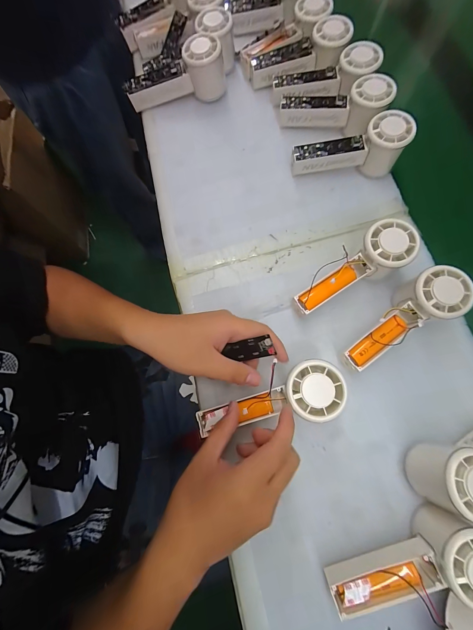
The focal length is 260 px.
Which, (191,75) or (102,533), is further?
(191,75)

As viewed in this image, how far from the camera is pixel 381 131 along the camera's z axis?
13.18 inches

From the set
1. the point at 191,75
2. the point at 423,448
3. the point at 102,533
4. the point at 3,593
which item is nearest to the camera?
the point at 3,593

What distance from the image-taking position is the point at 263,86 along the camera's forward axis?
0.423 m

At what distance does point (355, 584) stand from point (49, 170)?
4.009 feet

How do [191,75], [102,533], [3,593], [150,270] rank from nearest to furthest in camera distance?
[3,593]
[102,533]
[191,75]
[150,270]

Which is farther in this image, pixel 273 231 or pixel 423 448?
pixel 273 231

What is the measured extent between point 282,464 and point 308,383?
75mm

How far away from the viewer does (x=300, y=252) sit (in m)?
0.349

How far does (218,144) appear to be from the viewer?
393 millimetres

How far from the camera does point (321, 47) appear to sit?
0.389 m

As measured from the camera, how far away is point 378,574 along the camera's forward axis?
0.763 ft

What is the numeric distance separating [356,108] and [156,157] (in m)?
0.296

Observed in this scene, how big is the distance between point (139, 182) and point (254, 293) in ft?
1.864

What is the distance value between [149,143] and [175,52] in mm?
145

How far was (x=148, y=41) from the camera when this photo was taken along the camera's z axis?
16.71 inches

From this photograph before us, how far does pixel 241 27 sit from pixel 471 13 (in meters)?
1.441

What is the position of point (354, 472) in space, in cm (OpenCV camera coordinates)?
(12.7, 17.1, 28.0)

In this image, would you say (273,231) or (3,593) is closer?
(3,593)

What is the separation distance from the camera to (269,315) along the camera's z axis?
13.01 inches

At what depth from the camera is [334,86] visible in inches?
15.34

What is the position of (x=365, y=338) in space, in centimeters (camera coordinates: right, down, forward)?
(14.6, 2.6, 29.2)

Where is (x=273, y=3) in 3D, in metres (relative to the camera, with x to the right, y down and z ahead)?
(0.061, -0.517, 0.430)
